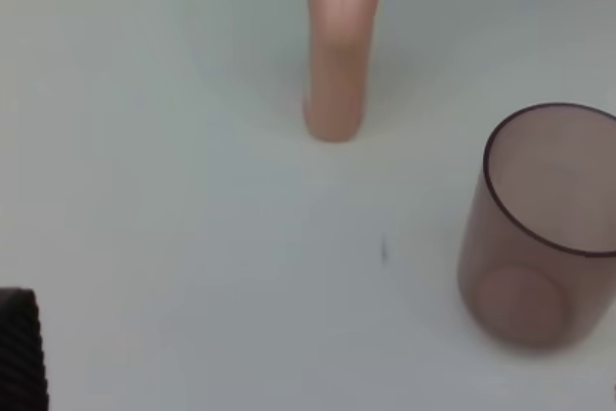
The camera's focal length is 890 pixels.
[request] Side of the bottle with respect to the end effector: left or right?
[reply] right
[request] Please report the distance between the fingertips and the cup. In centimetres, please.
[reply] 30
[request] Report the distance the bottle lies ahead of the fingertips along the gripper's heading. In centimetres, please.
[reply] 29
